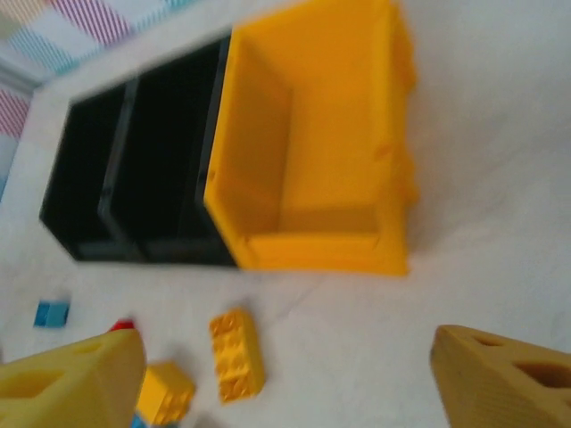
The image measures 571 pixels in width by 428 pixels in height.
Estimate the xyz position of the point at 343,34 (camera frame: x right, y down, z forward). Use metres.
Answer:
(0.044, -0.129, 0.248)

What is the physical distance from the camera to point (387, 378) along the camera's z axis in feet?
0.710

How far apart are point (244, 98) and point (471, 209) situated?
0.174 metres

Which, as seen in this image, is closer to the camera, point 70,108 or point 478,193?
point 478,193

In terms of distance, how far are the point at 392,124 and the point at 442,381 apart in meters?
0.132

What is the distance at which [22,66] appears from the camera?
695 mm

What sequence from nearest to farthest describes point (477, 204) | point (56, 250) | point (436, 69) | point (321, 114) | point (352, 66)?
point (477, 204)
point (436, 69)
point (352, 66)
point (321, 114)
point (56, 250)

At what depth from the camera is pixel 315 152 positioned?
28.7 centimetres

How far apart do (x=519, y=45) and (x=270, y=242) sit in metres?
0.207

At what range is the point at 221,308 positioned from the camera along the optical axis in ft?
0.990

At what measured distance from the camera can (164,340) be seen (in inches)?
12.93

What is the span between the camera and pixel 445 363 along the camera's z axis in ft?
0.285

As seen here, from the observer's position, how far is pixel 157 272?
0.358m

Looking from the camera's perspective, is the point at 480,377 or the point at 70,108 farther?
the point at 70,108

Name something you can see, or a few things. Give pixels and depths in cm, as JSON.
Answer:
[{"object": "yellow brick", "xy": [236, 354], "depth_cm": 25.7}, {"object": "yellow-orange bin", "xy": [312, 152], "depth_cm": 28.8}]

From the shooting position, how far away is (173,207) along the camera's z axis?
0.349 meters

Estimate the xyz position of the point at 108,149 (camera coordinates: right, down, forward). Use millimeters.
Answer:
(-209, -79, 420)

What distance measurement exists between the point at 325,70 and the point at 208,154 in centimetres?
12.2
